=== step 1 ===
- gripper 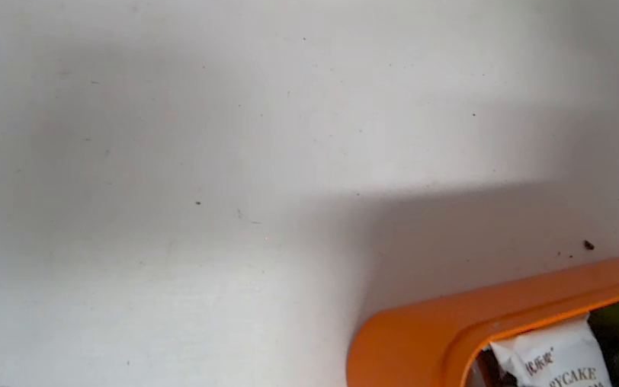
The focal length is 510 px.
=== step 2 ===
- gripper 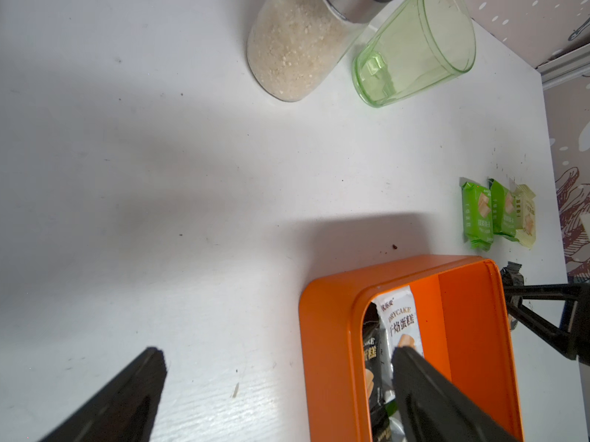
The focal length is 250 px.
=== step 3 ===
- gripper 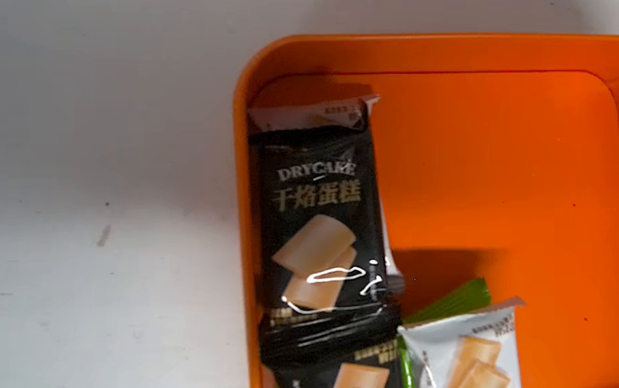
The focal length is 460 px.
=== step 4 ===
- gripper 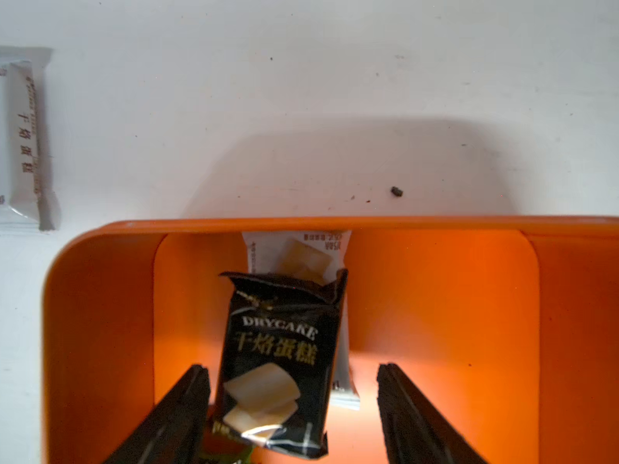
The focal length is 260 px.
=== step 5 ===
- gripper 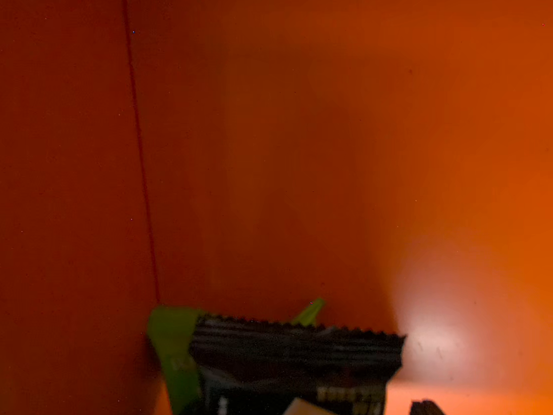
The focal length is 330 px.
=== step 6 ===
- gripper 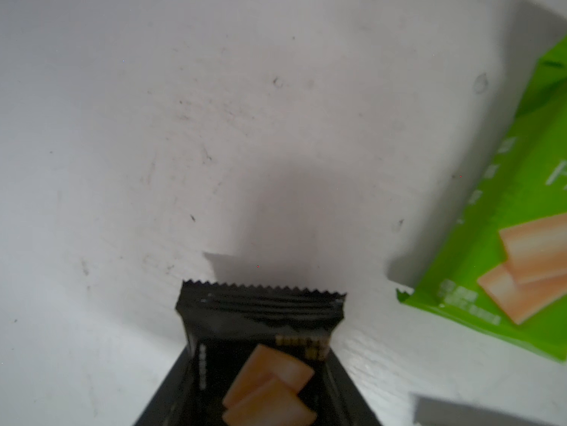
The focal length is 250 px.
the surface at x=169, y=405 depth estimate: 6.3 cm
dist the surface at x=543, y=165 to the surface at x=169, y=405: 11.4 cm
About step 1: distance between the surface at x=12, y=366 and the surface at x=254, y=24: 14.5 cm
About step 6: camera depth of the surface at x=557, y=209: 7.7 cm
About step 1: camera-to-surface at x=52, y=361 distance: 16.6 cm
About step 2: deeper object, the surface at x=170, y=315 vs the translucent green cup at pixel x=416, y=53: the translucent green cup at pixel x=416, y=53
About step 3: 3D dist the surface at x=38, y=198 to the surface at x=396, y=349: 14.2 cm
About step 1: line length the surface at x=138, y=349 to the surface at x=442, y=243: 13.4 cm
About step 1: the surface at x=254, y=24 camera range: 21.0 cm
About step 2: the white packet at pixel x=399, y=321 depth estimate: 19.7 cm
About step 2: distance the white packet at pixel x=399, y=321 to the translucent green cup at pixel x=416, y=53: 19.2 cm
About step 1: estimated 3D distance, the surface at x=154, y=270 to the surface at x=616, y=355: 17.7 cm
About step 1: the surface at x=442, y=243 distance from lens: 23.8 cm
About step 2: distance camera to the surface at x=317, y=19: 14.1 cm
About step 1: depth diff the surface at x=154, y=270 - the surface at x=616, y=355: -3.4 cm
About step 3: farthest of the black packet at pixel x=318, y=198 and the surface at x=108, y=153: the surface at x=108, y=153
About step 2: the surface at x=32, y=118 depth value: 11.8 cm
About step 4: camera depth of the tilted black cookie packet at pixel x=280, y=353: 9.7 cm
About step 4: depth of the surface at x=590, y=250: 10.3 cm
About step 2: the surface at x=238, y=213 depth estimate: 17.2 cm
